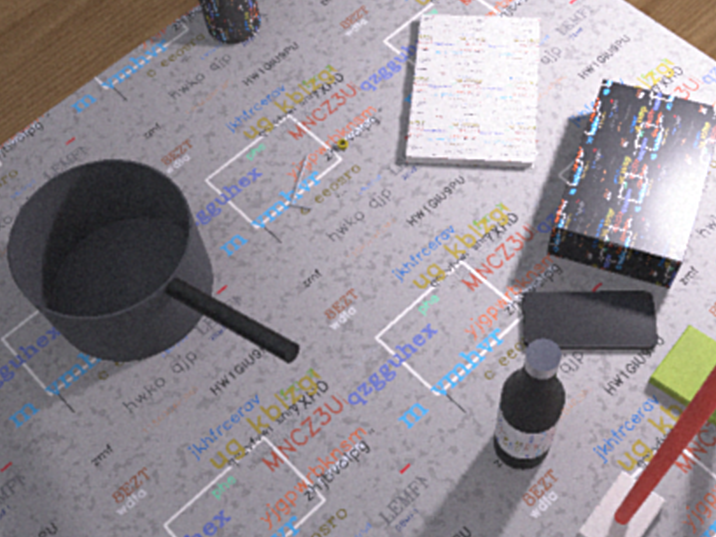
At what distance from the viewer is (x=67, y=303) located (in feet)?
3.593

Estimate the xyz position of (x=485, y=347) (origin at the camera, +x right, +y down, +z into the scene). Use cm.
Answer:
(14.4, 8.9, 102.9)

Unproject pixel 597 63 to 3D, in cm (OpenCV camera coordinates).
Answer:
(31.1, -26.3, 121.4)

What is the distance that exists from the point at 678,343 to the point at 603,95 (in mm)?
314

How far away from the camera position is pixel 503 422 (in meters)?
0.875

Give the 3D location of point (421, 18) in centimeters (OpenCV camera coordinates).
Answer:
(8.5, -32.9, 125.8)

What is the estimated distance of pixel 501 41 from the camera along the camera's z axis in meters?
1.227

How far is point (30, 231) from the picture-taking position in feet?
3.446

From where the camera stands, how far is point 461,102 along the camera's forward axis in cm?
118.3

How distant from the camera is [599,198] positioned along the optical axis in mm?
1041

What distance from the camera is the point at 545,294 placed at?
3.432 feet

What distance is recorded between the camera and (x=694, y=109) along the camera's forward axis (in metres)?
1.091

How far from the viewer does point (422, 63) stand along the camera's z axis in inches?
47.95
